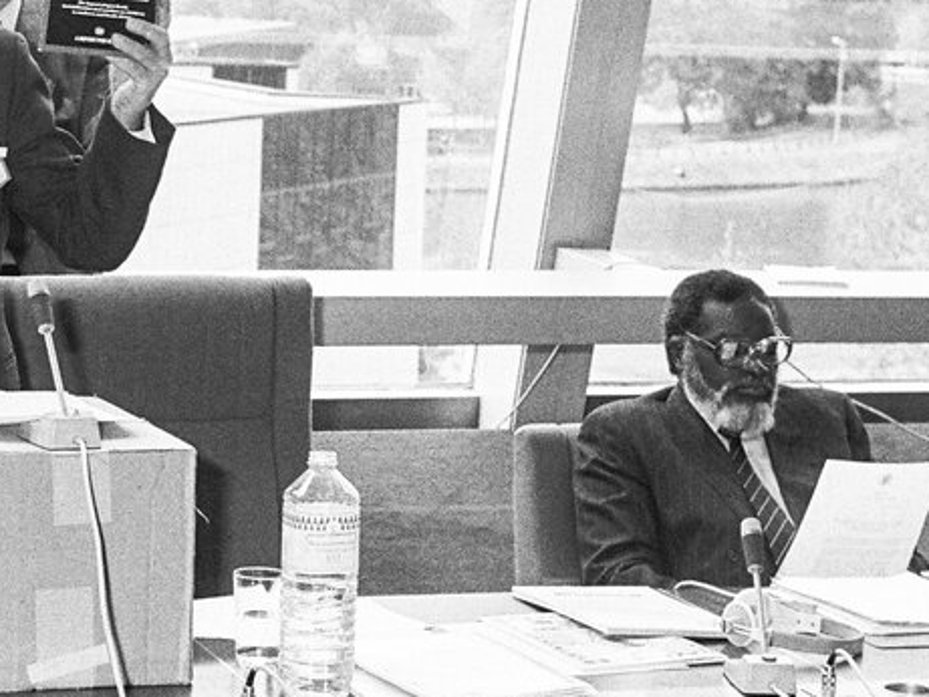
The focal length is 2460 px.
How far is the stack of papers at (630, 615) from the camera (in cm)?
307.6
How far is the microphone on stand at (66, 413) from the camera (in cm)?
256.1
